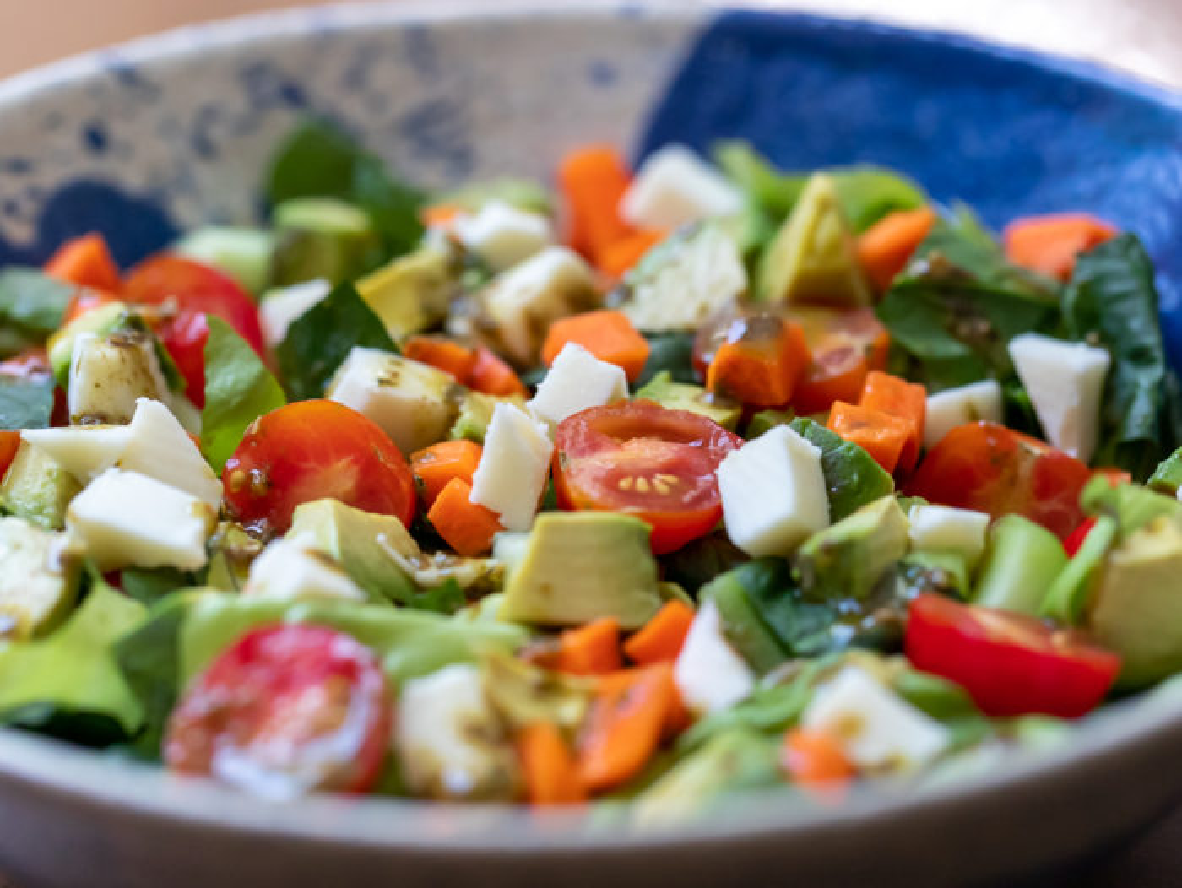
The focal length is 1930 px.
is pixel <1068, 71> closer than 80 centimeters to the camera yes
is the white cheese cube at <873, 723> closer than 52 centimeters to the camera yes
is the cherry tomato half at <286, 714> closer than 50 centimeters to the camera yes
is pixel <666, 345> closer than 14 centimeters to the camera no
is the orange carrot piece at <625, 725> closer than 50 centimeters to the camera yes
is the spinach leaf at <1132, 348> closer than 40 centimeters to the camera yes
